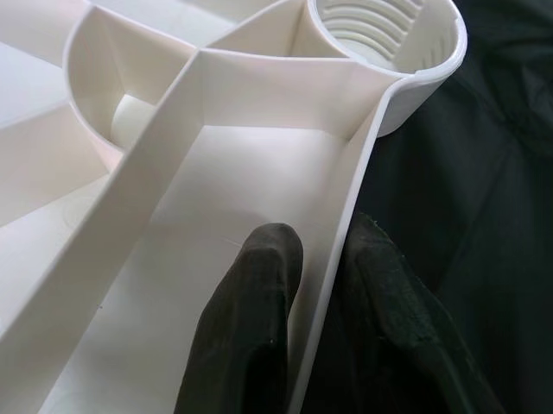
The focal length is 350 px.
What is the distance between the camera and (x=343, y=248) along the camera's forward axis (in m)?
0.079

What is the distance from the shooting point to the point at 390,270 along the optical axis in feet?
0.216

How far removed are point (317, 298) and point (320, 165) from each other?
2.82 inches

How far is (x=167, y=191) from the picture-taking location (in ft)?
0.421

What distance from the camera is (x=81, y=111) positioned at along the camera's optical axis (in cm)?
12.1

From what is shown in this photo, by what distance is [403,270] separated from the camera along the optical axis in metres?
0.066

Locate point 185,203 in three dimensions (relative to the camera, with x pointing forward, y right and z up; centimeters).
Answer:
(12.9, -3.5, 0.1)

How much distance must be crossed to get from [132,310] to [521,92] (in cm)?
25.4

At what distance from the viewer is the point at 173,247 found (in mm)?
121

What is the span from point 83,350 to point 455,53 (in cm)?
16.2

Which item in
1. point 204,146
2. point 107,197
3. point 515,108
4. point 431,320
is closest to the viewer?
point 431,320

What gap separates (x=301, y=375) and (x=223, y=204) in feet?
0.245

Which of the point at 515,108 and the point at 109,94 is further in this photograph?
the point at 515,108

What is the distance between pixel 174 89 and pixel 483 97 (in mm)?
193

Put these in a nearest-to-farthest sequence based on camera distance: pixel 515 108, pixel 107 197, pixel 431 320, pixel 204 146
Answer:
1. pixel 431 320
2. pixel 107 197
3. pixel 204 146
4. pixel 515 108

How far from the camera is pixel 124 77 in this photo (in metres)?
0.145

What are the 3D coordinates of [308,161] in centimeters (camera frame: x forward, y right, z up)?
(13.9, 1.1, 1.8)

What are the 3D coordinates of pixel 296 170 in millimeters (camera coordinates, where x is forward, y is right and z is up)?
(137, 7, 14)

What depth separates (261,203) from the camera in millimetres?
132

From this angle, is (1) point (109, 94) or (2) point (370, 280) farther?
(1) point (109, 94)

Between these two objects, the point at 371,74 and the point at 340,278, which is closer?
the point at 340,278

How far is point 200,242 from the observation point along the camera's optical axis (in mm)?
123

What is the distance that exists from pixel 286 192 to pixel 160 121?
1.99 inches
